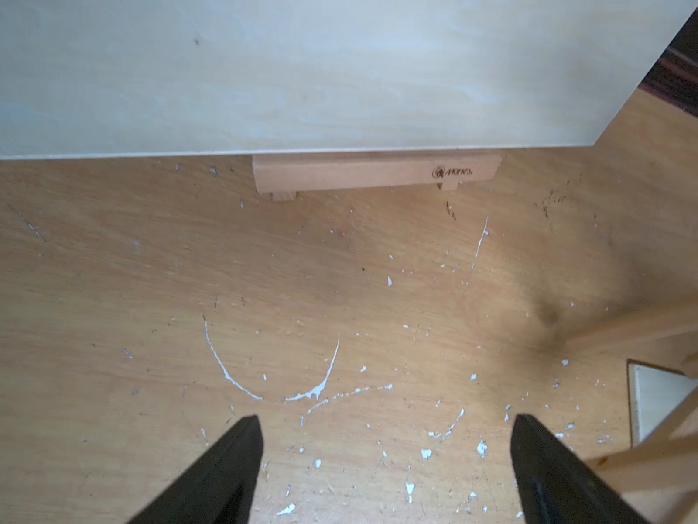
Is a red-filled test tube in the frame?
no
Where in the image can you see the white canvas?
(314, 72)
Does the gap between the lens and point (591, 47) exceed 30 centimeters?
no
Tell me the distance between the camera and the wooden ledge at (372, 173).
about 21.4 centimeters
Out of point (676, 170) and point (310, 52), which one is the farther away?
point (676, 170)
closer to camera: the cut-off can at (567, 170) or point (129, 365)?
not in frame
